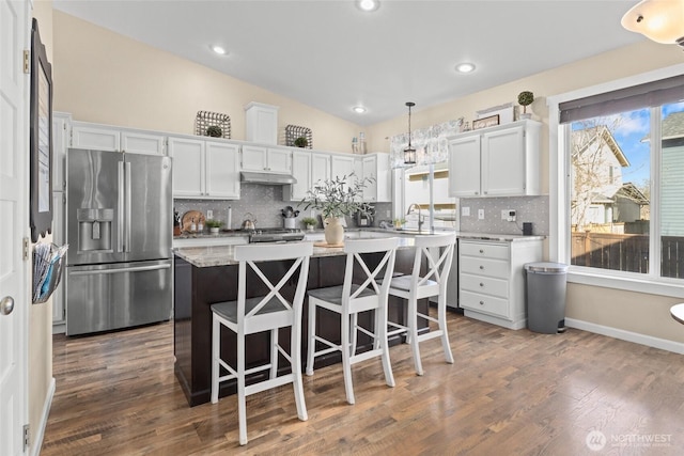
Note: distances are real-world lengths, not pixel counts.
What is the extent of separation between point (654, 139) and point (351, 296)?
318 cm

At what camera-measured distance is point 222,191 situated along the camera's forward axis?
4.89m

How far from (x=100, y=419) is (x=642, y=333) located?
13.9ft

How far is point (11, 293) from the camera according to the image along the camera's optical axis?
129 centimetres

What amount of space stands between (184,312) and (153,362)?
83 centimetres

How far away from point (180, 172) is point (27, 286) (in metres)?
3.26

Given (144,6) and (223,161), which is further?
(223,161)

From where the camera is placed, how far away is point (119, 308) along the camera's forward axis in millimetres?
3838

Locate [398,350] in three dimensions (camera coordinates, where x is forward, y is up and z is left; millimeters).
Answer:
(3230, -1039, -474)

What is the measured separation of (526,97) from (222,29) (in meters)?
3.28

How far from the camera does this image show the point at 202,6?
364 centimetres

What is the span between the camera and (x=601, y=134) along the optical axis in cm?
387

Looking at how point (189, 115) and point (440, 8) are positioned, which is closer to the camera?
point (440, 8)

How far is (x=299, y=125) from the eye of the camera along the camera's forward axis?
587cm

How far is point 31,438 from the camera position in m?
1.72

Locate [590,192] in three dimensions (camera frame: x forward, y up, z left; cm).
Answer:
(395, 36, -257)

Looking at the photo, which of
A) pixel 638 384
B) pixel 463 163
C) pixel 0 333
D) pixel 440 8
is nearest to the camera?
pixel 0 333

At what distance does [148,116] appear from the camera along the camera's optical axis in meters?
4.66

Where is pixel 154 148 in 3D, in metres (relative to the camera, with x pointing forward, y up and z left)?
(4.41, 0.91, 2.17)

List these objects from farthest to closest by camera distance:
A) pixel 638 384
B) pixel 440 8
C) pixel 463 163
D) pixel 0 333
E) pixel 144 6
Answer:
1. pixel 463 163
2. pixel 144 6
3. pixel 440 8
4. pixel 638 384
5. pixel 0 333

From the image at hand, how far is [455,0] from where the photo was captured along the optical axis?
10.1ft

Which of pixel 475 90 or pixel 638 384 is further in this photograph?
pixel 475 90

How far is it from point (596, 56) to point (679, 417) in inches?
124
